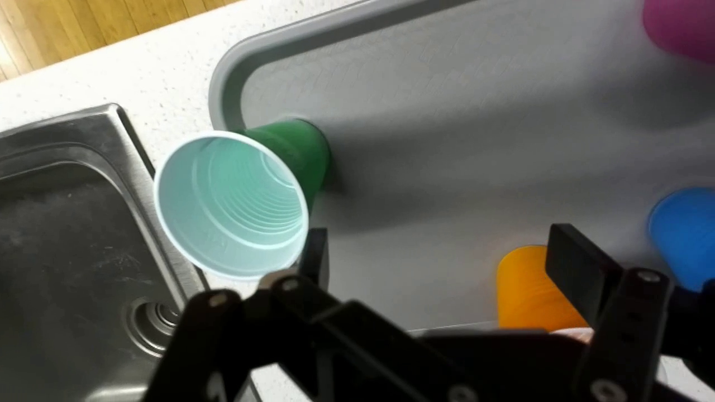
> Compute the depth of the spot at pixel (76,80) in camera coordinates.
About 0.345 m from the camera.
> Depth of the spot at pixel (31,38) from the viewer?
Roughly 1.232 m.
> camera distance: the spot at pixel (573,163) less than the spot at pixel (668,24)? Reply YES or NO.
NO
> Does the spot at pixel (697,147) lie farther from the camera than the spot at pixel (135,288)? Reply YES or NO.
NO
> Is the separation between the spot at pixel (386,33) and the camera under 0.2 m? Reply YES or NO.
NO
